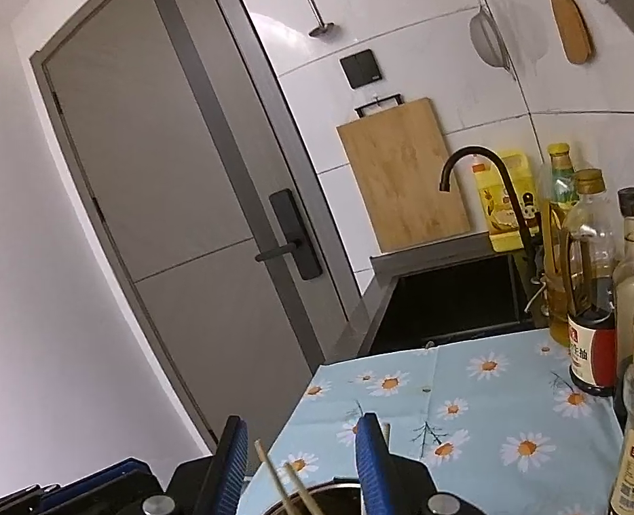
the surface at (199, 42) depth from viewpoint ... 112.9 cm
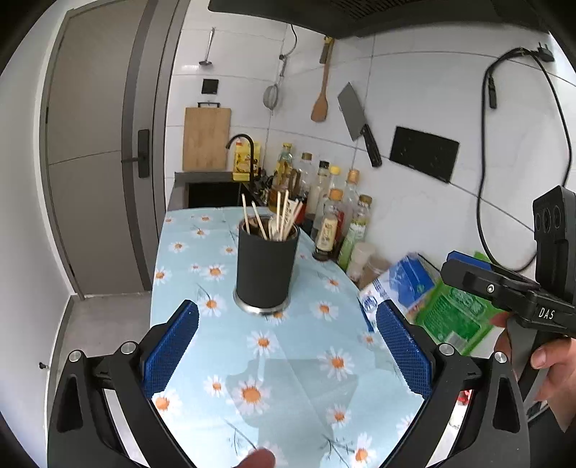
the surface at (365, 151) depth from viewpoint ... 54.9 cm
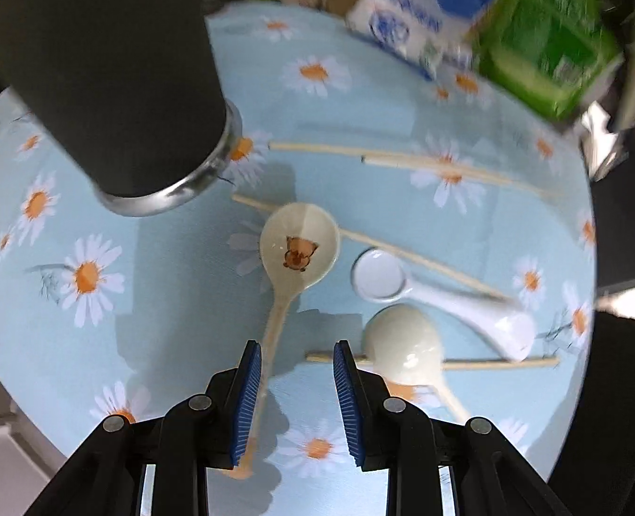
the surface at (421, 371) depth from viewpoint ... 14.0 cm
